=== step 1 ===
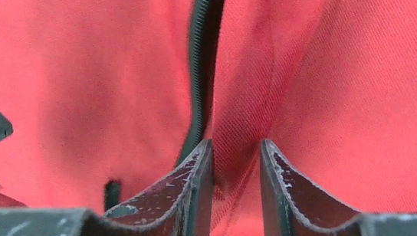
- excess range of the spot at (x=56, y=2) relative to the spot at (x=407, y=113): 1.3 in
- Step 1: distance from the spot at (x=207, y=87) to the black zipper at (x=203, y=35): 1.0 in
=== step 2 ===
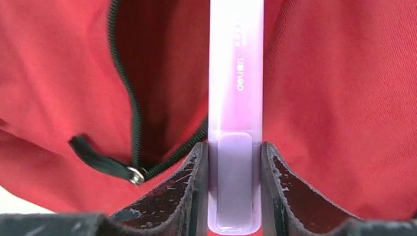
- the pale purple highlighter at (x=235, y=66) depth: 5.3 in
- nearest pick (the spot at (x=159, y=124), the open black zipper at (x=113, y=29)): The open black zipper at (x=113, y=29)
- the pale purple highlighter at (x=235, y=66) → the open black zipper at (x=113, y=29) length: 3.2 in
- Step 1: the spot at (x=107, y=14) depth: 6.9 in
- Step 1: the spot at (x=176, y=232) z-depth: 2.5 in
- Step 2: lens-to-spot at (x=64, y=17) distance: 8.3 in
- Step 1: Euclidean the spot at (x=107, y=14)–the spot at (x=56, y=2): 1.1 in
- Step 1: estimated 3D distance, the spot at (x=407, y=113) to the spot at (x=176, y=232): 5.1 in
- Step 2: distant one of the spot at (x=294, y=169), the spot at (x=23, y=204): The spot at (x=23, y=204)
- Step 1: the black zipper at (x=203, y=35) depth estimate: 6.0 in
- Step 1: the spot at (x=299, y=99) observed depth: 6.2 in
